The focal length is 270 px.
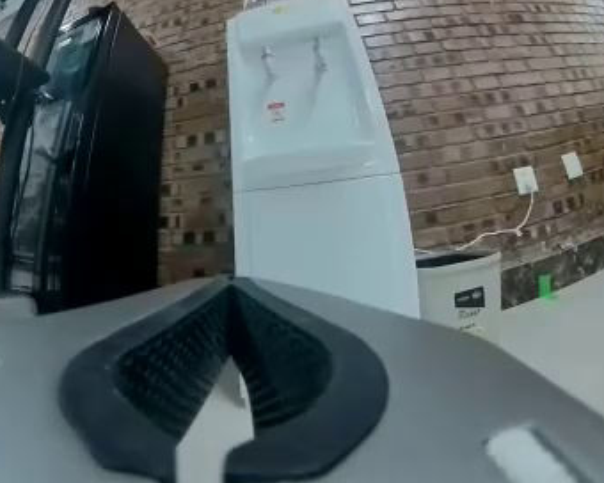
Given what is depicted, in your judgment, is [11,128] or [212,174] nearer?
[11,128]

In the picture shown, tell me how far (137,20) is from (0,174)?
3.844ft

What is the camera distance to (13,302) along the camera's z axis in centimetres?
9.8

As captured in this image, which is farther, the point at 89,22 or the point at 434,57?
the point at 434,57

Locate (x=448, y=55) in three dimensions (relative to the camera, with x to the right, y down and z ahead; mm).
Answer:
(587, -624, 818)

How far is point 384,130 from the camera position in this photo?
1.459ft

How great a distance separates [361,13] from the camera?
32.52 inches

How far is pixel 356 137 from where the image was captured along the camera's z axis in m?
0.47

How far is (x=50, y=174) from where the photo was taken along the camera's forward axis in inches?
17.47

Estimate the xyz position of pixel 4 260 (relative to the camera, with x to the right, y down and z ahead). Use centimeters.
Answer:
(-53.4, 8.7, 33.0)

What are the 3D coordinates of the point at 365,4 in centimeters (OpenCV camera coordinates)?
(31.7, -91.0, 82.4)

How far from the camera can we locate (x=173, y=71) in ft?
2.81

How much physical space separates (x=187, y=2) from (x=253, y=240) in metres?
1.25

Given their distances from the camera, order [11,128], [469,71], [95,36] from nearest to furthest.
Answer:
[11,128] → [95,36] → [469,71]

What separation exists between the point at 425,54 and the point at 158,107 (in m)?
1.02

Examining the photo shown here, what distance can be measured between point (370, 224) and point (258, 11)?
0.52 metres

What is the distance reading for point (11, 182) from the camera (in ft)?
1.06

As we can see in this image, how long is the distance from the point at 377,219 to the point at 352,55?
316mm

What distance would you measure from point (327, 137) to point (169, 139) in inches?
26.87

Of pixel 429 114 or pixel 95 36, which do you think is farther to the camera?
pixel 429 114

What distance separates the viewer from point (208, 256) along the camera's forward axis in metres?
0.85

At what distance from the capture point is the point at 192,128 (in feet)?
2.80

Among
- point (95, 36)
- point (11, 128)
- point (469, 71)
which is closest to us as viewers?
point (11, 128)
